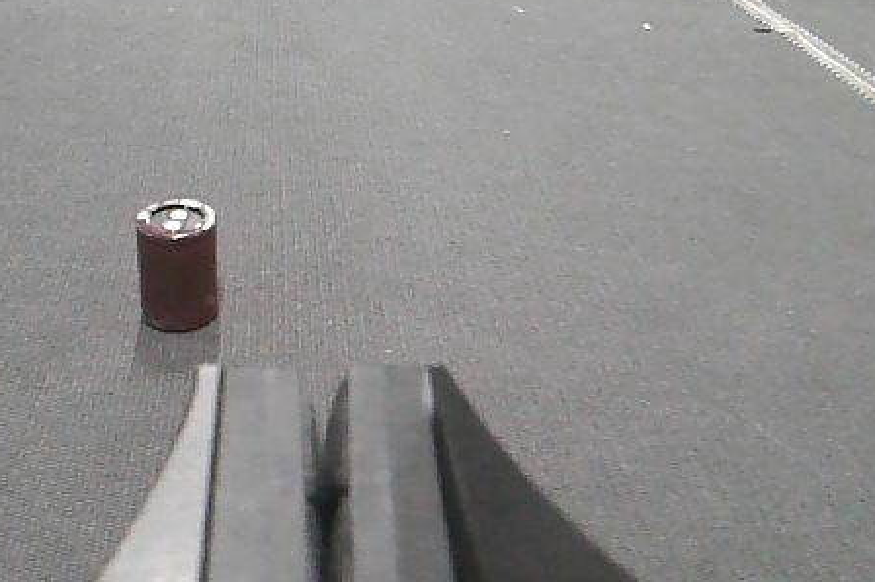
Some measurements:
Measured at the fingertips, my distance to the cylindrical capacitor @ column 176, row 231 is 24.7 centimetres.
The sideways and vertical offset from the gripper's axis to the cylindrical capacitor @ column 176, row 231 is 5.1 centimetres to the left and 7.9 centimetres down.
